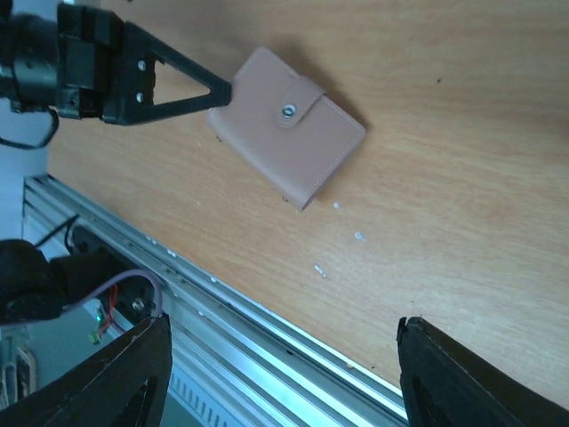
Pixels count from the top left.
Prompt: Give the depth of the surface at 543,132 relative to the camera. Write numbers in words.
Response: Nineteen centimetres.

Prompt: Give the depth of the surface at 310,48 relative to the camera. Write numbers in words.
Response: Twenty-seven centimetres.

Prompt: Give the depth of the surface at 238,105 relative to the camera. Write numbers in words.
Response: Twenty-six centimetres.

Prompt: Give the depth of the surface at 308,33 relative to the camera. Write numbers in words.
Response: Twenty-seven centimetres.

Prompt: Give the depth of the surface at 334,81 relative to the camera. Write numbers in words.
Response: Twenty-six centimetres.

